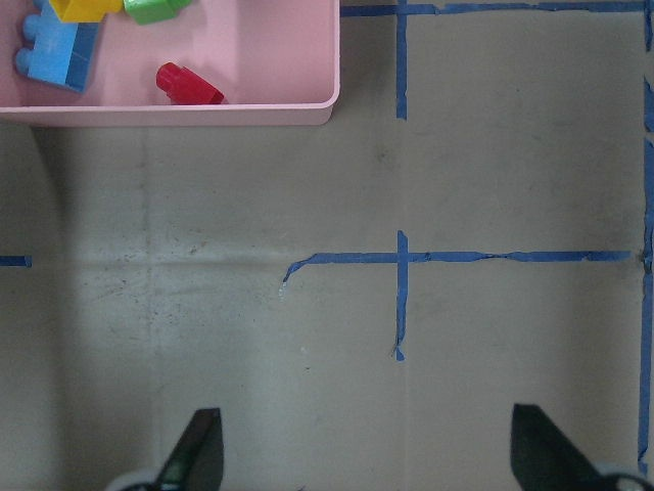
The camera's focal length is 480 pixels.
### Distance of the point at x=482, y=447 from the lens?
47.2 cm

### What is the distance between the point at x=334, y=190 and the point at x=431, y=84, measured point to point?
13.9 cm

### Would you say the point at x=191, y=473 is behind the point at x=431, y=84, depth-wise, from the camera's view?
no

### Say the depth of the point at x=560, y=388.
46.8 cm

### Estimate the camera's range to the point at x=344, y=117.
46.4 cm

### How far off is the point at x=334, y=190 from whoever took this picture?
46.7 cm

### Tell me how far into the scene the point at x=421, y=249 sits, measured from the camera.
46.7 cm

